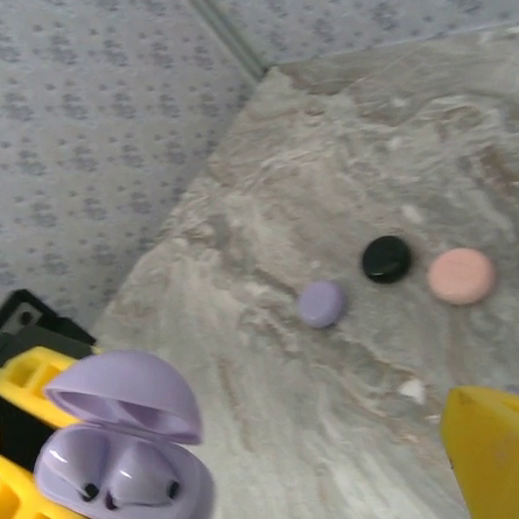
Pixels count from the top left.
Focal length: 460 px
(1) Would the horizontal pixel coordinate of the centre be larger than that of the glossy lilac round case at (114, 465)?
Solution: yes
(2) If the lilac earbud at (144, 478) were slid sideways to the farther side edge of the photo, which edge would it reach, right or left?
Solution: right
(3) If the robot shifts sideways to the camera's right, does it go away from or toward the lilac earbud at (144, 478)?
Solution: away from
